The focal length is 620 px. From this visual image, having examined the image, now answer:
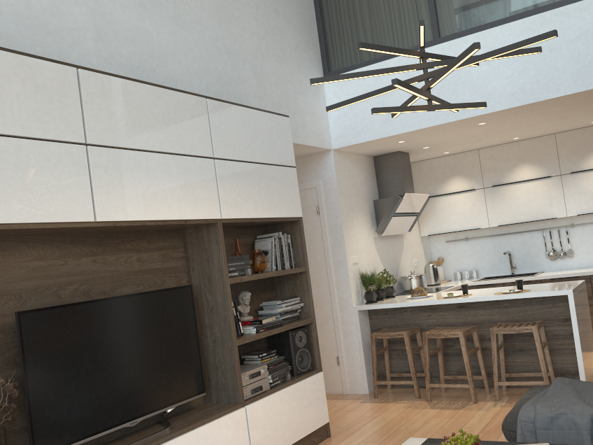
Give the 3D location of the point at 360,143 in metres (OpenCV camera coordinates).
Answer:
(0.62, -0.76, 6.00)

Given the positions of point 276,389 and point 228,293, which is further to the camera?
point 276,389

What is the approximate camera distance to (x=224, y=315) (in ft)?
12.8

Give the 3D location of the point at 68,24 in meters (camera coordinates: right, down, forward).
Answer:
(-1.30, -1.12, 3.55)

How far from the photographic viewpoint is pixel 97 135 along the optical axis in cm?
316

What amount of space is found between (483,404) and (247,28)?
3644mm

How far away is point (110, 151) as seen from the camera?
3.22 m

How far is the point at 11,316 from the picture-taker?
297cm

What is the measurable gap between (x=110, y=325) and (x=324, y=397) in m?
1.98

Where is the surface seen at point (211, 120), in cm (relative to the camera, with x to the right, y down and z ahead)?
(-54, -65, 398)

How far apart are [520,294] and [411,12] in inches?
106

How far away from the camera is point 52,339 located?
299 cm

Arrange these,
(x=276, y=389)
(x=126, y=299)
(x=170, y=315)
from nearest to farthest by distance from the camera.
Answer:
1. (x=126, y=299)
2. (x=170, y=315)
3. (x=276, y=389)

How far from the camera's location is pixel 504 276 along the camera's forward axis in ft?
24.5

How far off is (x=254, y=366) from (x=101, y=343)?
1.23 metres

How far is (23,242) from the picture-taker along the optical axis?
3.09 metres

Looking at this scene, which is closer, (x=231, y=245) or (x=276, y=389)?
(x=276, y=389)

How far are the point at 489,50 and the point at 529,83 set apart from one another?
45 centimetres

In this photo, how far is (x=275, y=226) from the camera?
4.89 meters

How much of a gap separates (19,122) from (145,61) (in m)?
1.41

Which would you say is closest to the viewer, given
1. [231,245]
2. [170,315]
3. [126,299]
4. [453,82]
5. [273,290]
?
[126,299]

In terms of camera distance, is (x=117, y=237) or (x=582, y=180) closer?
(x=117, y=237)

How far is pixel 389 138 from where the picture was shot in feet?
19.4
